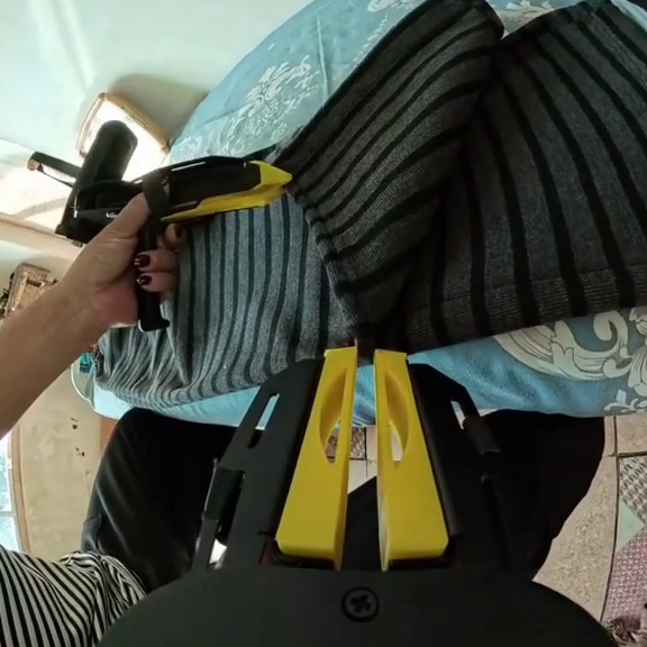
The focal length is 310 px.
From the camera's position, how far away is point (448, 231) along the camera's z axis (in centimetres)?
21.6

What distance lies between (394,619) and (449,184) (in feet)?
0.862

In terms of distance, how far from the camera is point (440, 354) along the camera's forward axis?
8.46 inches

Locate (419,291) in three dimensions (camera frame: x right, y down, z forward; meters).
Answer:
(0.069, -0.024, 0.220)

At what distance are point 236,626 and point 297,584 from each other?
1.3 cm

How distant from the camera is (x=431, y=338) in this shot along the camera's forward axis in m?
0.207

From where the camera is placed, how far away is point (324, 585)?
0.042 meters

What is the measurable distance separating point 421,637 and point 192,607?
0.040m

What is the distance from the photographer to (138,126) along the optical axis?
0.932 m

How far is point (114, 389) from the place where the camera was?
1.893 ft

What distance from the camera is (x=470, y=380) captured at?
208 mm

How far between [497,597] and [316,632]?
0.107 ft

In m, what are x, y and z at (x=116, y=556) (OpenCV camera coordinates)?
(-0.334, 0.339, 0.338)

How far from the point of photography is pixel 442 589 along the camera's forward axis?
0.039m

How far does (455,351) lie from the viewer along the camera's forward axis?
0.208 metres

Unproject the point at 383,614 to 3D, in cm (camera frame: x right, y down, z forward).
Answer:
(0.9, 4.8, 3.7)

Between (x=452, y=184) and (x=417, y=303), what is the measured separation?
0.336ft
